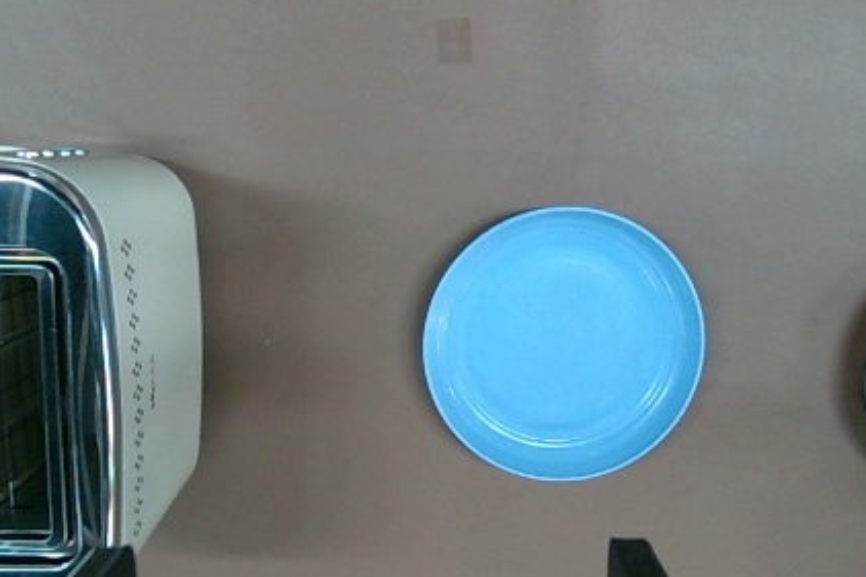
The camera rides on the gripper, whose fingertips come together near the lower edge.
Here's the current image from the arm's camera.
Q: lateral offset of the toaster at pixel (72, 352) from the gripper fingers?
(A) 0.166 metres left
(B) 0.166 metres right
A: (A) 0.166 metres left
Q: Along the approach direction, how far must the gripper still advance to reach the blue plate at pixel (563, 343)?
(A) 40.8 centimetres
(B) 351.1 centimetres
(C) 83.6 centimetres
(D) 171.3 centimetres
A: (A) 40.8 centimetres
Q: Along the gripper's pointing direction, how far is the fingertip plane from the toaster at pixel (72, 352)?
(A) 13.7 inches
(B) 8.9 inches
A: (B) 8.9 inches
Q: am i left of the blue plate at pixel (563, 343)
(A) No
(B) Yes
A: (B) Yes
